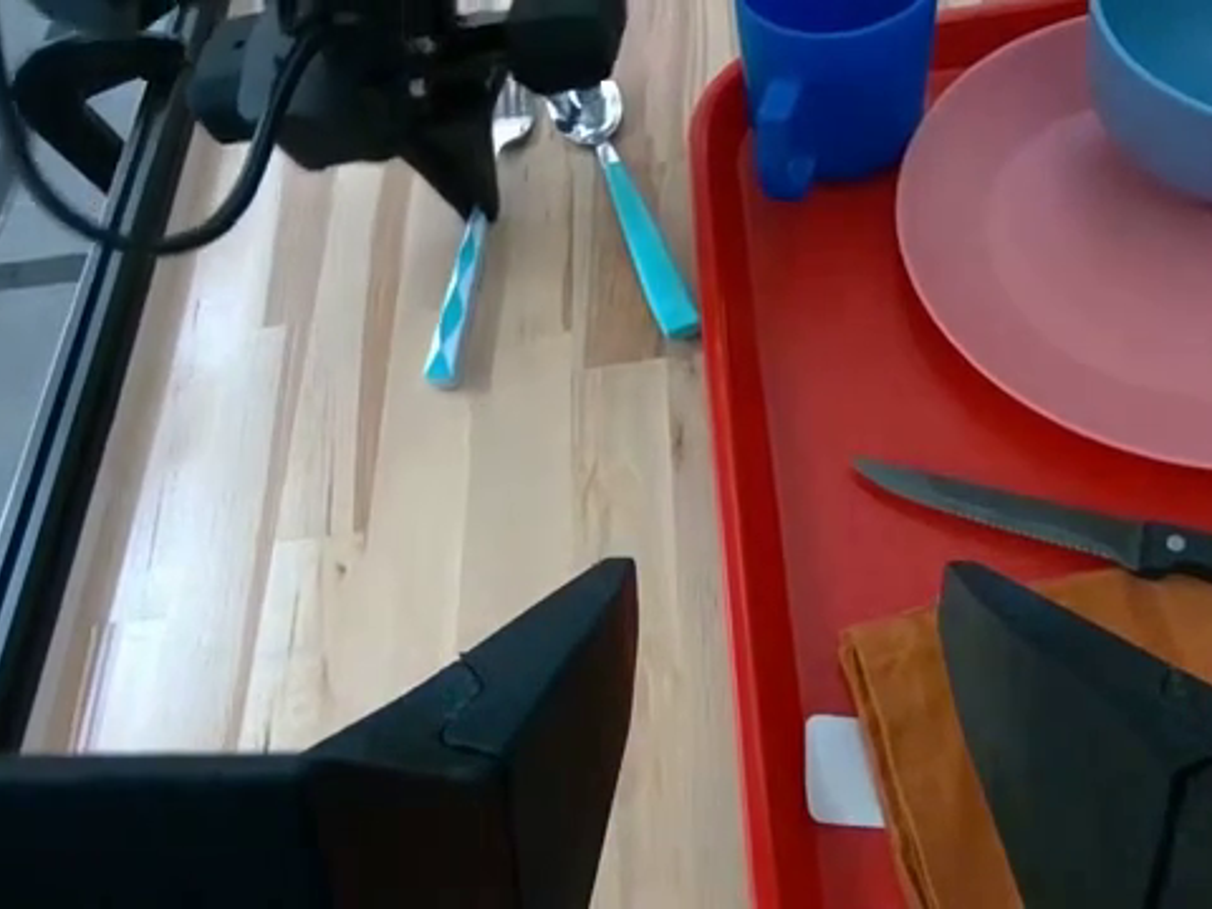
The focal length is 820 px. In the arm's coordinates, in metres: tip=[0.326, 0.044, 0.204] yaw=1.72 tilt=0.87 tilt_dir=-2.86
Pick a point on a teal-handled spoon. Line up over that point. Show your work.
Teal-handled spoon: pixel (642, 241)
Spot straight below the gripper: (854, 797)
Offset right in the image ~ -0.081 m
Offset up in the image ~ 0.245 m
Image right, in the arm's axes = (cos(yaw), sin(yaw)) = (cos(1.72), sin(1.72)) = (-0.149, 0.989)
Image up, in the arm's axes = (-sin(yaw), cos(yaw)) = (-0.989, -0.149)
Move = offset right * image right + offset up * image up = -0.081 * (-0.149, 0.989) + 0.245 * (-0.989, -0.149) = (-0.230, -0.117) m
Target = tip + move = (0.326, 0.044) + (-0.230, -0.117) = (0.096, -0.073) m
Distance to move = sqrt((-0.230)**2 + (-0.117)**2) = 0.258 m
Lined up before moving (within 0.02 m)? 0.258 >= 0.02, so no
